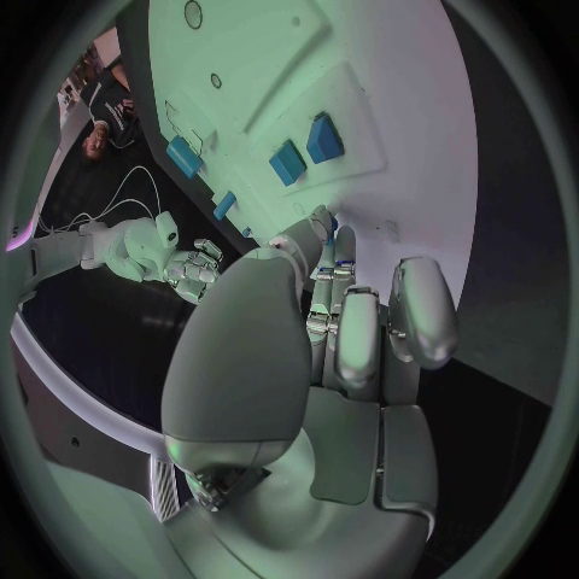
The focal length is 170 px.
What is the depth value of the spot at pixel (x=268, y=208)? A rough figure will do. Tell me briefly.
It's roughly 21 centimeters from the lens.
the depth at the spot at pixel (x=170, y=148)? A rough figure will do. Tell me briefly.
It's 17 centimeters away.
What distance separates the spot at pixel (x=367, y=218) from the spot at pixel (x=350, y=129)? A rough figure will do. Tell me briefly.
About 6 centimeters apart.
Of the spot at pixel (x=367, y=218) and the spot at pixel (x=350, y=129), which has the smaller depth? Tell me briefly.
The spot at pixel (x=350, y=129) is closer to the camera.
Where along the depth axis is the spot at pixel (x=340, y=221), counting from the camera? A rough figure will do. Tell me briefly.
The camera is 14 centimeters from the spot at pixel (x=340, y=221).
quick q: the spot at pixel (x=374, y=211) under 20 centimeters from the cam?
yes
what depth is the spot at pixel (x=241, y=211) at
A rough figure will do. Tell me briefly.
I'd estimate 26 centimeters.
